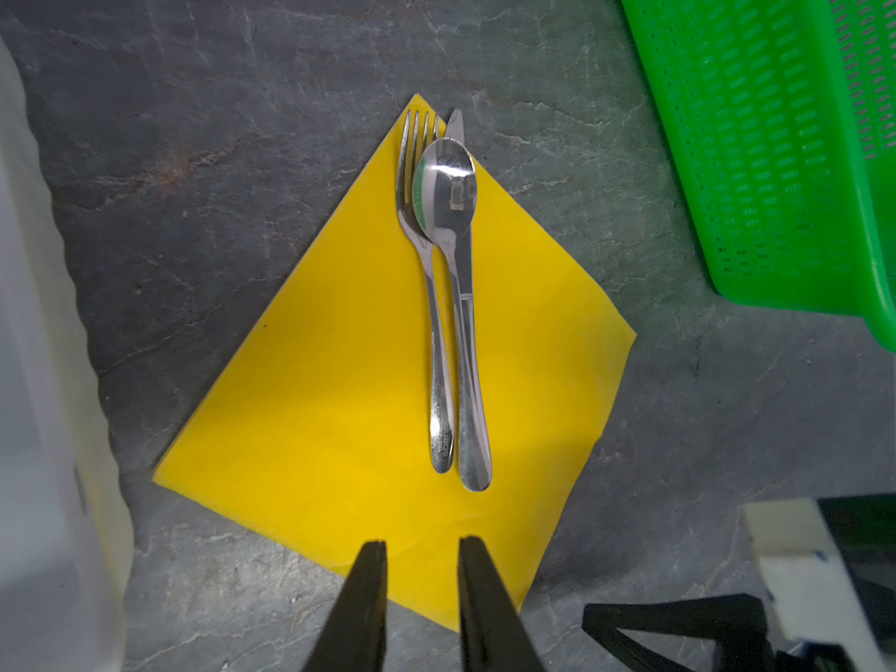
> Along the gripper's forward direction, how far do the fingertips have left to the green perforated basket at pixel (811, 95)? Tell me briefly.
15.5 cm ahead.
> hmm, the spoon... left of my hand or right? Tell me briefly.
That's right.
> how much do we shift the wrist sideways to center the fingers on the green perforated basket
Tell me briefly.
Just about 19.5 cm to the right.
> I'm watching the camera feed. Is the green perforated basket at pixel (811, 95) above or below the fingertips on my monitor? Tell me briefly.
In the image, the green perforated basket at pixel (811, 95) is above the fingertips.
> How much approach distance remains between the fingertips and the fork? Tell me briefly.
Approx. 15.7 cm.
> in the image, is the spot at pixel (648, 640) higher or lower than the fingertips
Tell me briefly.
In the image, the spot at pixel (648, 640) appears lower than the fingertips.
